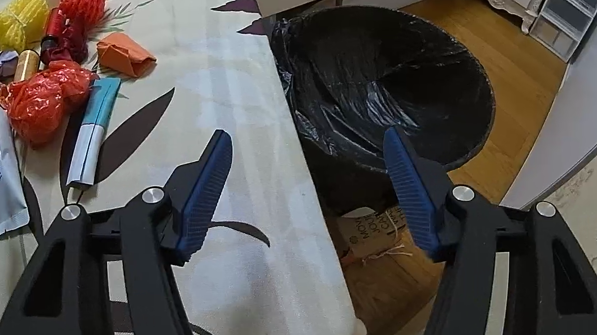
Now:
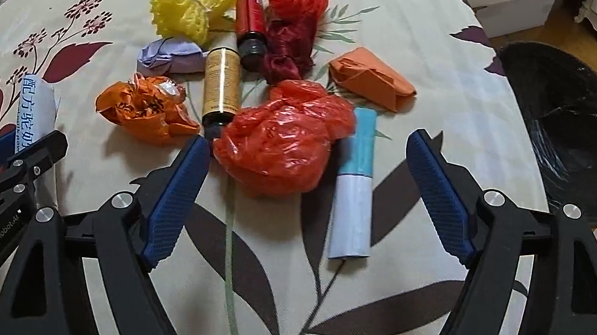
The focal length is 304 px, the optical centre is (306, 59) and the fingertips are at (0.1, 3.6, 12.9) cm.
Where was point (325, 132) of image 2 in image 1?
[60, 90]
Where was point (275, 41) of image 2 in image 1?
[62, 39]
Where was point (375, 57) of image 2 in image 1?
[127, 37]
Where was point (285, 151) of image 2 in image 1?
[28, 101]
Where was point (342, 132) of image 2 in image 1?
[73, 90]
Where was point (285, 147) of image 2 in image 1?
[30, 99]
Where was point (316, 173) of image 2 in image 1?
[50, 118]
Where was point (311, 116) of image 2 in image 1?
[52, 79]
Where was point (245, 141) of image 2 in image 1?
[12, 101]
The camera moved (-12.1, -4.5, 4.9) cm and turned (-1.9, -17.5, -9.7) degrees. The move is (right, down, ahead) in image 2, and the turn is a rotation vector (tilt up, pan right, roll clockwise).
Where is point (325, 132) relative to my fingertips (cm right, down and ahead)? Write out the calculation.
Match in image 1: (60, 90)
Lens distortion: too large to triangulate
Depth by eye ≈ 14.4 cm
Right of the camera = (x − centre x) × depth ÷ focal length = (325 − 306) × 14.4 ÷ 304 = 0.9 cm
Down from the camera = (y − centre y) × depth ÷ focal length = (132 − 59) × 14.4 ÷ 304 = 3.5 cm
From the fingertips = (right, down, depth) − fingertips = (0.9, 3.5, 14.4) − (0.1, 3.6, 12.9) = (0.8, -0.1, 1.5) cm
Between the fingers? maybe
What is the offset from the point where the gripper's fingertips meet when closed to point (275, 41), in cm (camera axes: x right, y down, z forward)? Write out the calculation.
Match in image 1: (62, 39)
Lens distortion: too large to triangulate
Depth by eye ≈ 21.3 cm
Right of the camera = (x − centre x) × depth ÷ focal length = (275 − 306) × 21.3 ÷ 304 = -2.2 cm
Down from the camera = (y − centre y) × depth ÷ focal length = (41 − 59) × 21.3 ÷ 304 = -1.3 cm
From the fingertips = (right, down, depth) − fingertips = (-2.2, -1.3, 21.3) − (0.1, 3.6, 12.9) = (-2.3, -4.9, 8.4) cm
Between the fingers? no
